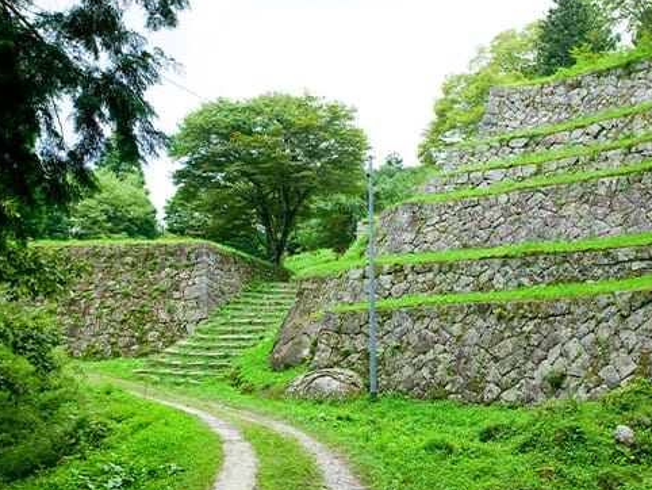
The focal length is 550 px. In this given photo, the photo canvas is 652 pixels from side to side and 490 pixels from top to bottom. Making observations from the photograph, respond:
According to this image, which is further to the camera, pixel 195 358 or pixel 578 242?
pixel 195 358

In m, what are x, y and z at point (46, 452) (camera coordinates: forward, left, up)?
(7.22, 3.56, -2.66)

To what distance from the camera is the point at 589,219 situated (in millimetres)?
13115

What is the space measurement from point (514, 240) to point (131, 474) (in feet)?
35.7

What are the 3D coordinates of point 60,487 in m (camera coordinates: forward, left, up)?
(6.04, 2.84, -2.60)

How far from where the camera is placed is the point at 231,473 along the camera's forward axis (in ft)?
22.9

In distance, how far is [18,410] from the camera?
8.96 m

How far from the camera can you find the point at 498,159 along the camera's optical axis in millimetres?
17571

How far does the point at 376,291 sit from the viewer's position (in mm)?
14718

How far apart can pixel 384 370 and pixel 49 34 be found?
10.0m

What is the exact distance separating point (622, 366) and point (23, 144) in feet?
30.9

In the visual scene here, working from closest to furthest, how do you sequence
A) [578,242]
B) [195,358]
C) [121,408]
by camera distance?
[121,408]
[578,242]
[195,358]

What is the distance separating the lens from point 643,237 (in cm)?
1123

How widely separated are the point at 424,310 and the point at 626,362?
443 centimetres

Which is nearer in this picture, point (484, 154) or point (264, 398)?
point (264, 398)

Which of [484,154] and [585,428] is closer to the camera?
[585,428]

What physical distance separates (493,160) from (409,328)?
7.71 m

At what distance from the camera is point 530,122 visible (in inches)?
740

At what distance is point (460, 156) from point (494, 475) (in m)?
13.6

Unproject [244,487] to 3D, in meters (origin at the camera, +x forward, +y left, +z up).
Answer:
(6.36, 0.94, -2.80)

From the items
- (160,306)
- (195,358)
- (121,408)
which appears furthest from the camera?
(160,306)

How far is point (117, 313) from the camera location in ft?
69.2

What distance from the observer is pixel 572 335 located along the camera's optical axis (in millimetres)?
10063
